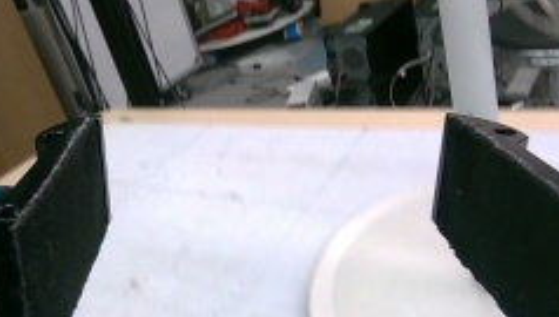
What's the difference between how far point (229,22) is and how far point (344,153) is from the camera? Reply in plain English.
Relative to the camera, point (229,22) is deeper than point (344,153) by 255.8 cm.
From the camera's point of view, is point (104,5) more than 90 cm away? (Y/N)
Y.
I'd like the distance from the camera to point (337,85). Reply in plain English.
The distance from the camera to point (337,85) is 182.8 cm.
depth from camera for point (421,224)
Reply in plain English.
The z-distance from the camera to point (421,224) is 34.8 cm.
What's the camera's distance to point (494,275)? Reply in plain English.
The camera sees point (494,275) at a depth of 9.0 cm.
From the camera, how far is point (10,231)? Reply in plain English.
Point (10,231) is at a depth of 6.3 cm.
